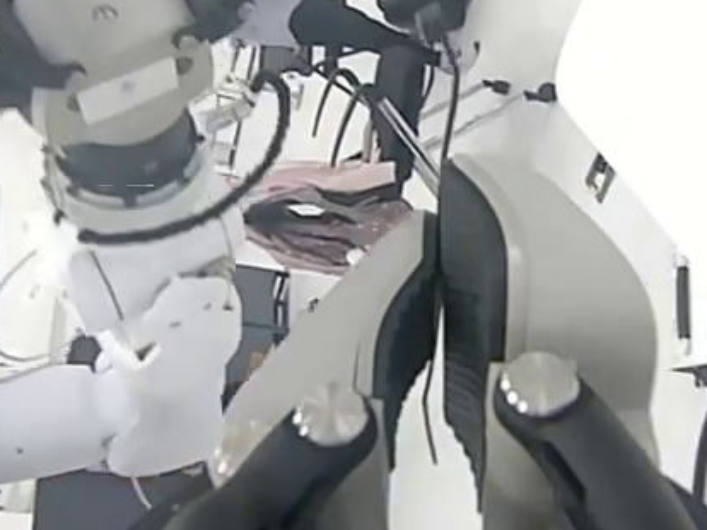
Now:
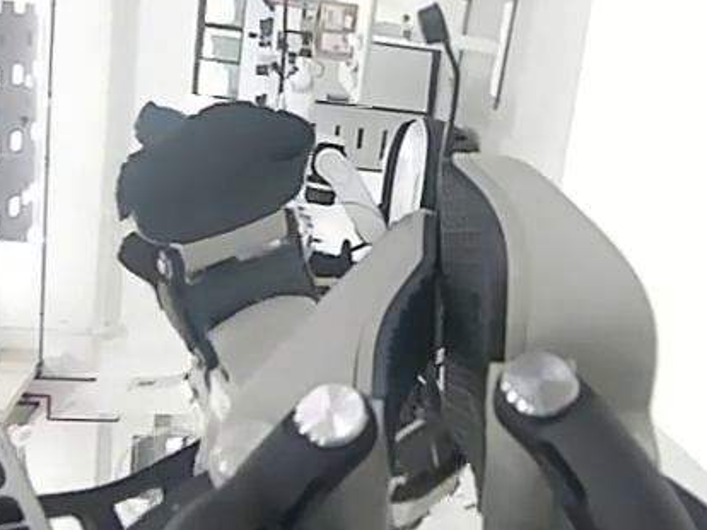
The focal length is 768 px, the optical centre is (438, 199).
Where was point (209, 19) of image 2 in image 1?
out of view
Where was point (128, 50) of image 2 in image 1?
out of view
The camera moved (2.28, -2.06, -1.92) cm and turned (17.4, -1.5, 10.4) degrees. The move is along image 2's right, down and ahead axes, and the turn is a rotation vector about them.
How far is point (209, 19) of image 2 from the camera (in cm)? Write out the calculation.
In image 1: out of view, so can't triangulate
Estimated depth ≈ 689.1 cm
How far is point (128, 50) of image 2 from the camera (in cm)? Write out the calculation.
In image 1: out of view, so can't triangulate
Estimated depth ≈ 697.8 cm
